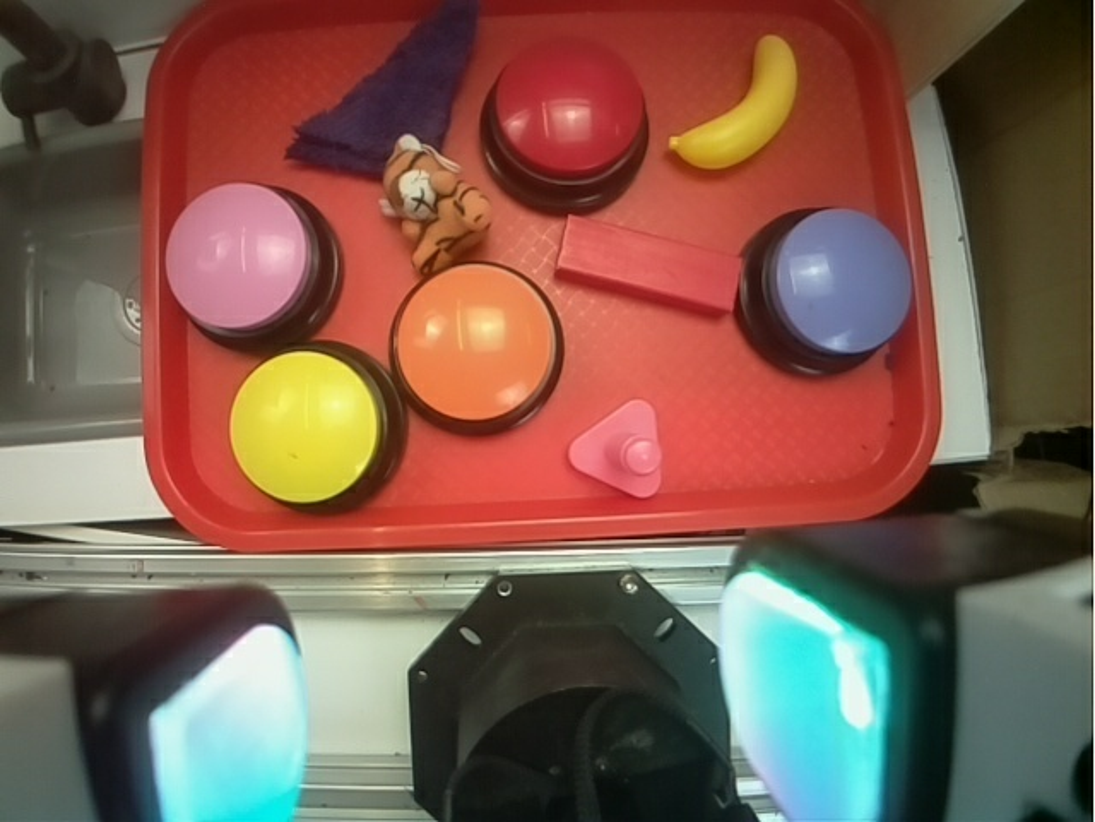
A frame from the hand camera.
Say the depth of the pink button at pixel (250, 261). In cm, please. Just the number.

26.9

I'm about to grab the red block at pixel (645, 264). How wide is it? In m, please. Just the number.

0.032

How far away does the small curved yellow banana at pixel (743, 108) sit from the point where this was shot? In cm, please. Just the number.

28.4

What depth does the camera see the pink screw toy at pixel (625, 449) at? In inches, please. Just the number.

11.0

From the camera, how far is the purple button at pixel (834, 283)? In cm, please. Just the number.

26.5

